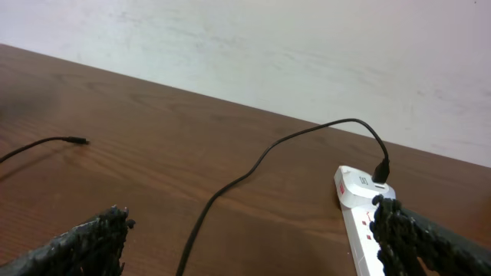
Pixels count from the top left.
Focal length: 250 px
For alignment with the white adapter, would you move the gripper left or right? Right.
Tool tip moves 100 millimetres along its heading. Still short of the white adapter afterwards? Answer yes or no. Yes
